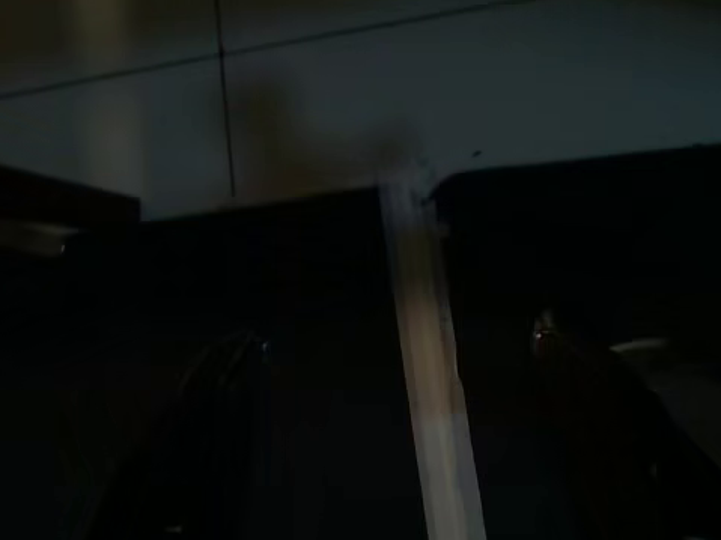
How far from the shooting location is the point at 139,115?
76.3 centimetres

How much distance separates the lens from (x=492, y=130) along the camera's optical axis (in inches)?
26.30

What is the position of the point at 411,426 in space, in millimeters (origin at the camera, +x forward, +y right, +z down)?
(675, 56, 173)

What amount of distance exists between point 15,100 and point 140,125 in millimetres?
195

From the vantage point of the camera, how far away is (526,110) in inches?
26.09

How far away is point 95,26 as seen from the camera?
0.783 m

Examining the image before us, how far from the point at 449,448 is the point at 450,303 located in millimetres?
159

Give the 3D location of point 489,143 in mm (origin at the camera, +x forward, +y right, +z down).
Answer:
(668, 141, -138)

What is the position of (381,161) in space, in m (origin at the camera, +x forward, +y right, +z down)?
(0.690, 0.024, -0.122)

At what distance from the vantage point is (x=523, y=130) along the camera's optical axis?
662 mm

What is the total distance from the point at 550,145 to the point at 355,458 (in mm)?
404

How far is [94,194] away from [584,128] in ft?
1.764

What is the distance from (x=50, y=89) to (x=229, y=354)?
2.736 ft

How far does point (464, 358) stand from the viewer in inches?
26.17

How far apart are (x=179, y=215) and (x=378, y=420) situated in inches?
13.42

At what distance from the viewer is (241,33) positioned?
73.8 centimetres

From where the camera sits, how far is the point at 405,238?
0.680m

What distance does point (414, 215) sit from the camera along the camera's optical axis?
2.229 ft
